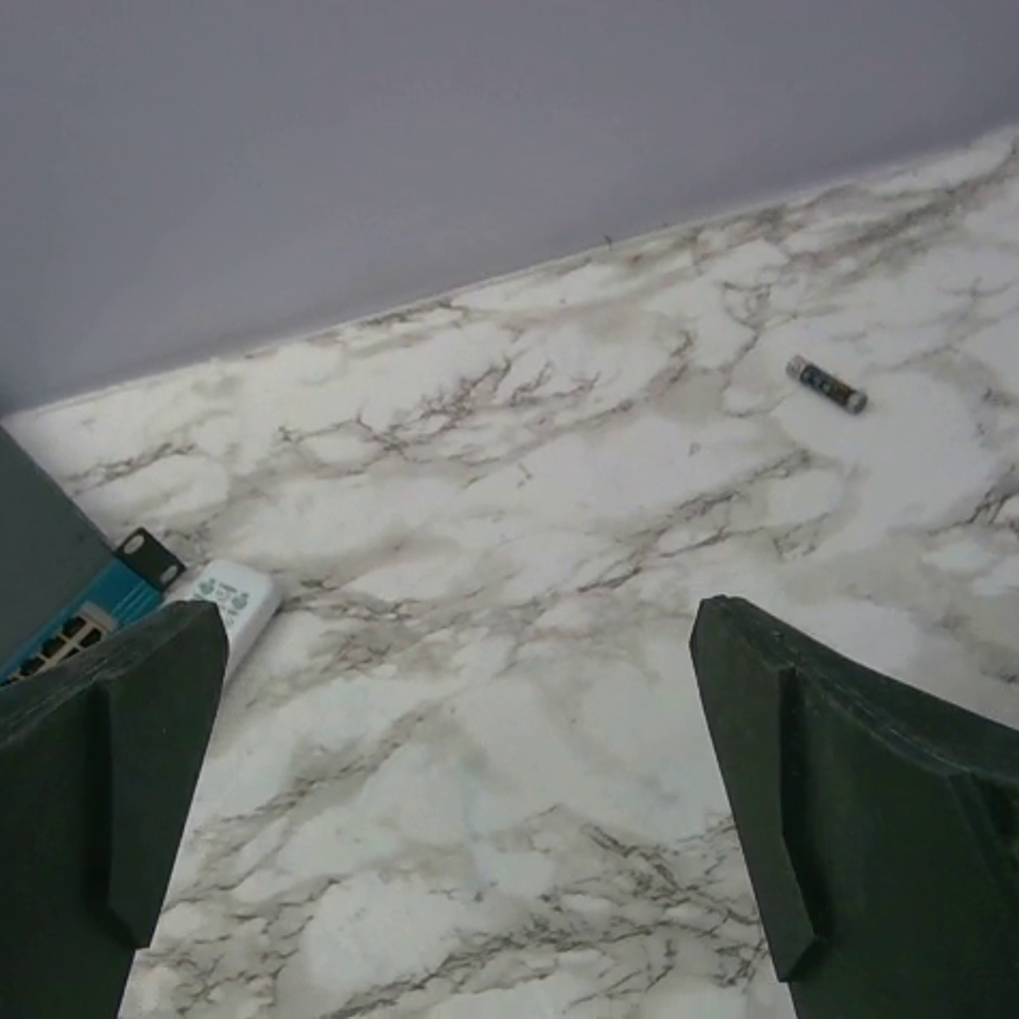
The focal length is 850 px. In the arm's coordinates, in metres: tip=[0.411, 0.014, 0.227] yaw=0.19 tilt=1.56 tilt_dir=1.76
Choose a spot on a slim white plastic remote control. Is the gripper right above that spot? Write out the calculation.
Slim white plastic remote control: at (243, 595)
Where the gripper would land: (646, 912)
Gap right in the image ~ -0.180 m
Gap up in the image ~ 0.157 m
Image right, in the arm's axes = (cos(yaw), sin(yaw)) = (cos(0.19), sin(0.19)) = (0.982, 0.189)
Image up, in the arm's axes = (-sin(yaw), cos(yaw)) = (-0.189, 0.982)
Move = gap right * image right + gap up * image up = -0.180 * (0.982, 0.189) + 0.157 * (-0.189, 0.982) = (-0.206, 0.120) m
Goal = tip + move = (0.411, 0.014) + (-0.206, 0.120) = (0.205, 0.134) m
Length of the move = sqrt((-0.206)**2 + 0.120**2) = 0.238 m
Lined up (within 0.02 m)? 0.238 >= 0.02, so no
